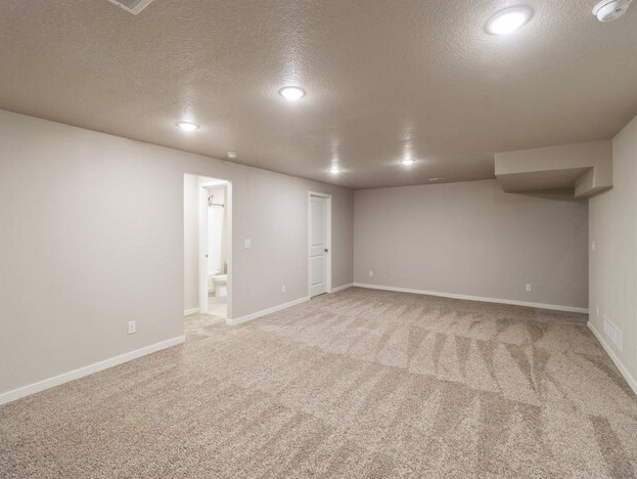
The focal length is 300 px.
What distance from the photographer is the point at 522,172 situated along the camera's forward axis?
378cm

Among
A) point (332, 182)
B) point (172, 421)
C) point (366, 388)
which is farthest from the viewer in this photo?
point (332, 182)

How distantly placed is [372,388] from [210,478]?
146cm

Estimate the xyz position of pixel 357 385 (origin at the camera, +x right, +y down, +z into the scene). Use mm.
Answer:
(351, 1317, 2756)

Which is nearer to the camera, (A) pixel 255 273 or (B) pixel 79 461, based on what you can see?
(B) pixel 79 461

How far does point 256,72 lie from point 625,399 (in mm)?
3779

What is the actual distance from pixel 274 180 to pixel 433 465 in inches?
170

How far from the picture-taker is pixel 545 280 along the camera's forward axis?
5.32m

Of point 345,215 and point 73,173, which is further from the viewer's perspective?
point 345,215

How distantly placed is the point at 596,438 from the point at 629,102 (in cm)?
247

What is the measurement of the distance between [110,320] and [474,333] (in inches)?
172

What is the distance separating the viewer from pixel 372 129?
9.69 ft

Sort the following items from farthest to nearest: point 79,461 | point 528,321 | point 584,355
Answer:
point 528,321 → point 584,355 → point 79,461

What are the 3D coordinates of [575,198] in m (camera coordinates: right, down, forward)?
(4.29, -0.69, 5.05)

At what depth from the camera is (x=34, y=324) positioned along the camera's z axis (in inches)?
106

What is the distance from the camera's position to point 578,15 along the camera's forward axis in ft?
4.46

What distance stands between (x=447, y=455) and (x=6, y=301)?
11.7 feet

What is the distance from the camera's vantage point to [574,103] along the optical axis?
2.35 m

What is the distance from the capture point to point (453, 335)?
4.01 metres

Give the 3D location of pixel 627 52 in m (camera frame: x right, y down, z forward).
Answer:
(1.70, -1.03, 1.65)

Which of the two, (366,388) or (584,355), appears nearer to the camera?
(366,388)

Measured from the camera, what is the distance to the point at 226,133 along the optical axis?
3.10 meters

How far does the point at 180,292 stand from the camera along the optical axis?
3.86m
